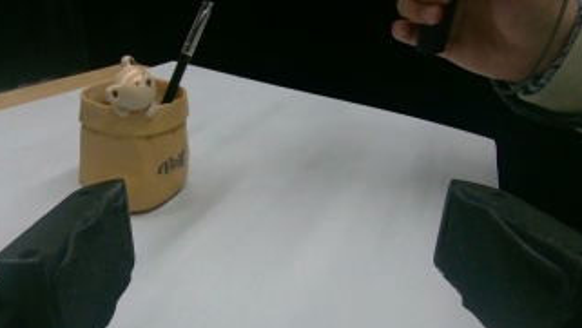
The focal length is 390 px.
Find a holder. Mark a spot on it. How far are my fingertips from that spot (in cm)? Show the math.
Where the fingertips would meet: at (293, 239), depth ≈ 11.2 cm
Holder: at (135, 144), depth ≈ 26.0 cm
Ahead = object depth - fingertip depth = 26.0 - 11.2 = 14.8 cm
Right of the fingertips ≈ -9.1 cm
Down from the fingertips ≈ -5.5 cm
Distance = √(ahead² + right² + down²) = √(14.8² + (-9.1)² + (-5.5)²) = 18.2 cm
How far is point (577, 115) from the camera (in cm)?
32.6
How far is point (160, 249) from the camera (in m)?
0.26
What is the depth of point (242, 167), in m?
0.37
